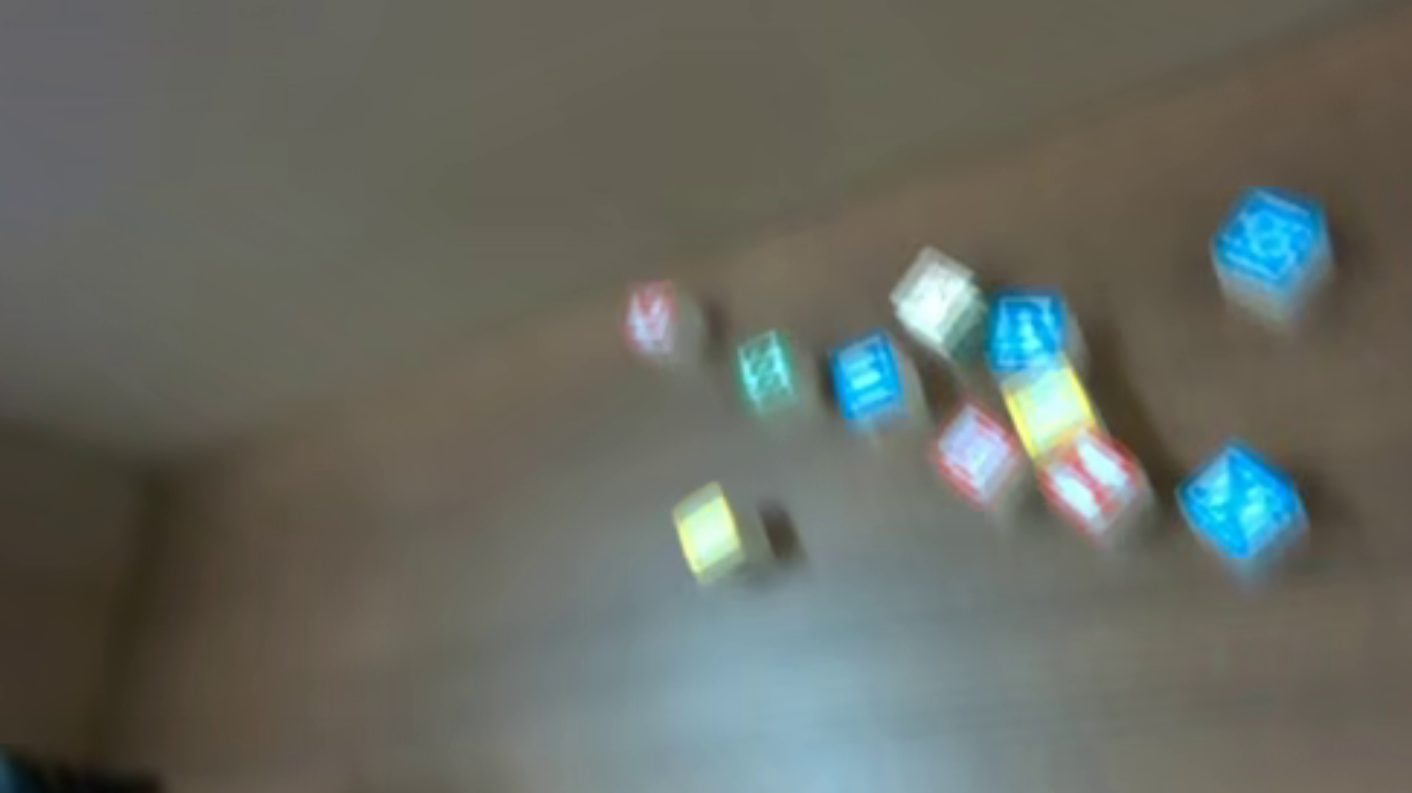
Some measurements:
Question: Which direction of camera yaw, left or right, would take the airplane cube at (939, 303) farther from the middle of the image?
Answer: Left.

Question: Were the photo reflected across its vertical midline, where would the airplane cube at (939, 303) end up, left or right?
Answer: Left.

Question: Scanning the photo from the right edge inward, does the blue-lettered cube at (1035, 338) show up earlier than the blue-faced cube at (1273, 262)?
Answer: No.

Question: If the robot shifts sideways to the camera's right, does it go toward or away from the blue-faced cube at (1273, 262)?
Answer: Toward.

